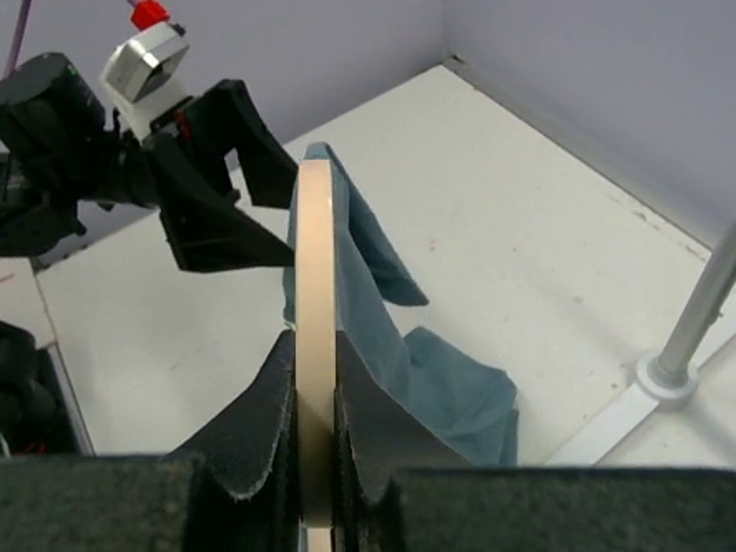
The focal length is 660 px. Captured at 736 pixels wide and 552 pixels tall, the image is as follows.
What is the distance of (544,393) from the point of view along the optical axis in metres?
0.686

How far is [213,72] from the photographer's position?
89.1cm

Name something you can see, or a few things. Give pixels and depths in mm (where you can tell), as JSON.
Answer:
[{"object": "hanger", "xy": [314, 258]}, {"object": "t-shirt", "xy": [446, 398], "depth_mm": 661}]

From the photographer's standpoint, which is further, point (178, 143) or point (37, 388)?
point (37, 388)

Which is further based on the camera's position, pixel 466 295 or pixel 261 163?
pixel 466 295

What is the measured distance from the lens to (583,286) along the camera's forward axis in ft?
2.497

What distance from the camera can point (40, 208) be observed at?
1.576ft

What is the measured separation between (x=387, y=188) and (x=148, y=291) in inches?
13.71

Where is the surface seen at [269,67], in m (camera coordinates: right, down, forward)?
(-0.144, -0.305, 0.936)

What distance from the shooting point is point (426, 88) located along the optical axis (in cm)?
102.5

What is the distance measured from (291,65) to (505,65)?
32.3 cm

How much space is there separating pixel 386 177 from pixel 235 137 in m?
0.460

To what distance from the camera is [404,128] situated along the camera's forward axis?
3.191 ft

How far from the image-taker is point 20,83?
433 millimetres

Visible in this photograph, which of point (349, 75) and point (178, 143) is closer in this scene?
point (178, 143)

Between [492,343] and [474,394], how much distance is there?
0.242 ft

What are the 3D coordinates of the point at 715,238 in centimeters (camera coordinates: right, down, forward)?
(40.1, -4.4, 77.7)

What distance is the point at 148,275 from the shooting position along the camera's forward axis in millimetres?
858
